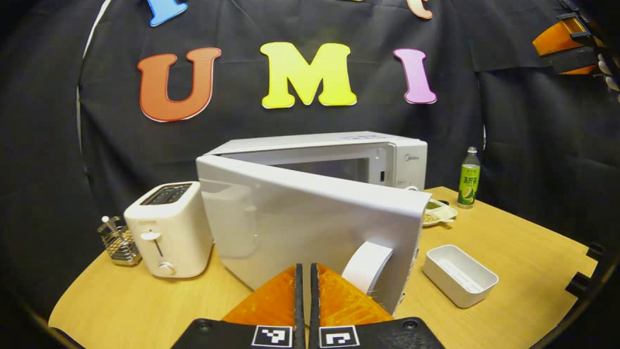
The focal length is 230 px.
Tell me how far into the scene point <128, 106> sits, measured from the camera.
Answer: 544 mm.
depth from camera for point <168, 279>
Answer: 317 mm.
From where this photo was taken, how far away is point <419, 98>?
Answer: 805 mm.
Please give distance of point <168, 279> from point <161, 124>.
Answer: 538 mm.
